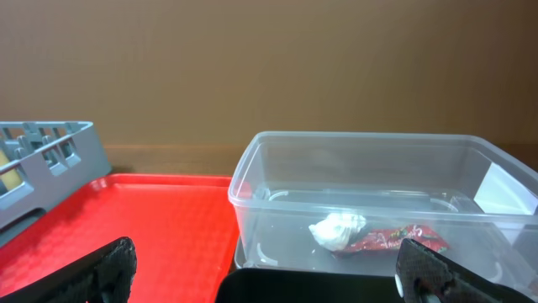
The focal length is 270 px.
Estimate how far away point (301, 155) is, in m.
0.415
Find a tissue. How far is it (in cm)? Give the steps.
Location: (338, 231)
Endpoints: (317, 242), (363, 217)
Span in pixels = √((363 - 317)² + (242 - 217)²) = 52 px
True span ≈ 5.3 cm
Distance from the camera = focal length × true span / span in pixels = 270 × 5.3 / 52 = 27.5 cm
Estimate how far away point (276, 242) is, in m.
0.289
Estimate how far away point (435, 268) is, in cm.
7.4
